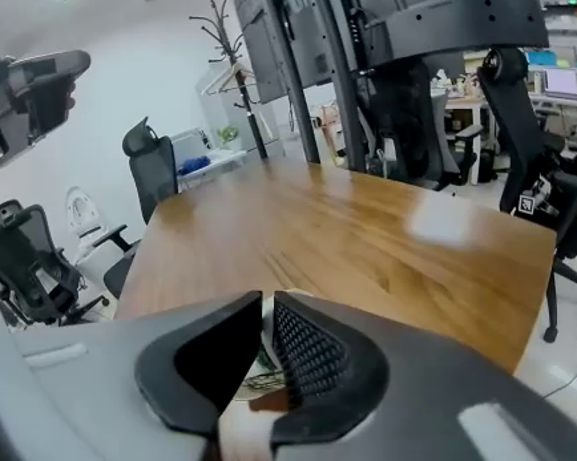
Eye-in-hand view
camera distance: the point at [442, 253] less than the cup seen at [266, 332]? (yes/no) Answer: no
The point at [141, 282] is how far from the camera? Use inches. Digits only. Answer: 11.5
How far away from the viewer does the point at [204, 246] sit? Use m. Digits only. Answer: 0.351
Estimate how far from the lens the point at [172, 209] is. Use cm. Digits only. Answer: 59.5
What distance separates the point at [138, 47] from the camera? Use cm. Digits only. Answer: 112.5
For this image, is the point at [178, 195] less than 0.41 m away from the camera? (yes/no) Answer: no
